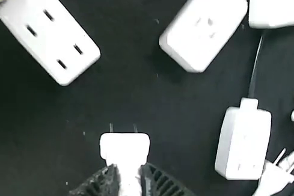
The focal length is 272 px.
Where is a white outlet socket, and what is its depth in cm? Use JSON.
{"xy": [50, 39], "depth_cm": 14.5}
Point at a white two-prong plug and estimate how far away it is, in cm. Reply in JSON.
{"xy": [124, 150], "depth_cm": 13.4}
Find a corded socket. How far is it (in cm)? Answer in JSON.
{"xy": [242, 144], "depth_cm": 19.0}
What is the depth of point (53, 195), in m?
0.191
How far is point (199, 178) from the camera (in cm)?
21.1
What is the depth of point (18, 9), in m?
0.140
